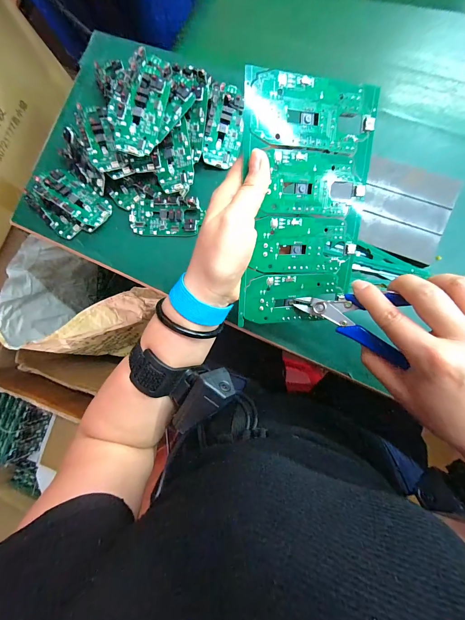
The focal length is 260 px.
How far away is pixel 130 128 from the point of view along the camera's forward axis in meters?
0.29

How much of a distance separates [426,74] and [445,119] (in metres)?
0.07

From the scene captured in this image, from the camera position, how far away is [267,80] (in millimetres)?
182

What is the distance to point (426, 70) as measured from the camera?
0.31m

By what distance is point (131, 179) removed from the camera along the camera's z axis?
1.104ft

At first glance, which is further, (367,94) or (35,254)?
(35,254)

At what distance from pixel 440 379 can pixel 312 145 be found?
0.621 feet

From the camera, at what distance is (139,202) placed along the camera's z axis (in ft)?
1.10

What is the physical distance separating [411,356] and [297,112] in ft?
0.64

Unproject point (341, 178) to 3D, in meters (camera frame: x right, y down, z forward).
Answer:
(0.090, -0.109, 0.217)

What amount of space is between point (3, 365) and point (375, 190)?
91.7cm

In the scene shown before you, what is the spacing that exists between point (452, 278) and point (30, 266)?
689 mm

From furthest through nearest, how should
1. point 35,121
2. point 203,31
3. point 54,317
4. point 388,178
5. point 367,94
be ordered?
point 54,317 > point 35,121 > point 203,31 > point 388,178 > point 367,94

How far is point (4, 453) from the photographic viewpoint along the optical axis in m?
0.63

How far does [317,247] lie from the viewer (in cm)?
23.0

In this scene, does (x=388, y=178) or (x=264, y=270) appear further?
(x=388, y=178)

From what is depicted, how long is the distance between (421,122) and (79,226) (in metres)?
0.43

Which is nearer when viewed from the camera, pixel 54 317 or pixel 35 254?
pixel 35 254

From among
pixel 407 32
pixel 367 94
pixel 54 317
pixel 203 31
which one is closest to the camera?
pixel 367 94

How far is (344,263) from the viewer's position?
0.24 meters

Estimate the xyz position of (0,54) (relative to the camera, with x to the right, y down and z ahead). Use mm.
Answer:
(-356, -392, 400)

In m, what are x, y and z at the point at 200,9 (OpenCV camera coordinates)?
(-0.049, -0.458, 0.398)

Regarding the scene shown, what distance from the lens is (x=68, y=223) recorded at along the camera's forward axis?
1.146 ft
